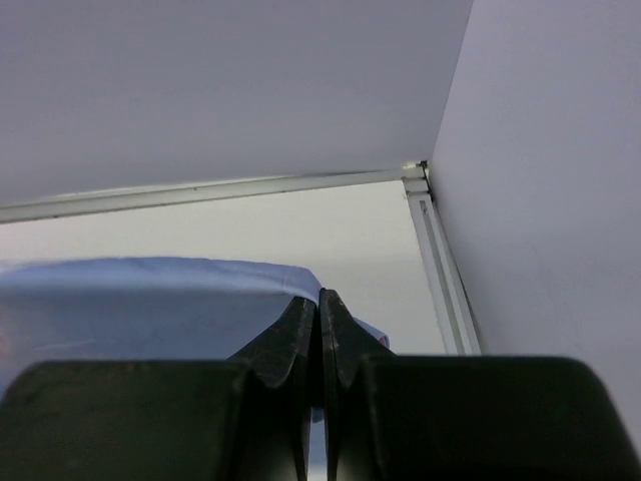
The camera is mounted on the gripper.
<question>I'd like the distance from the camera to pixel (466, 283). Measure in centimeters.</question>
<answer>It's about 56.1 cm away.</answer>
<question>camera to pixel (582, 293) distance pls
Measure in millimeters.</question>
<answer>316 mm or so.</answer>
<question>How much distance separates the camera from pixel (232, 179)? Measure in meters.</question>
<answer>The camera is 0.668 m from pixel (232, 179).</answer>
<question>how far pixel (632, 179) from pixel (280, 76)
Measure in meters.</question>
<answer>Looks like 0.390 m.</answer>
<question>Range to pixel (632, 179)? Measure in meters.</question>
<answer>0.255 m from the camera.</answer>
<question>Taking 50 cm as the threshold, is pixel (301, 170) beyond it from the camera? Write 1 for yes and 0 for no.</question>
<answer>1</answer>
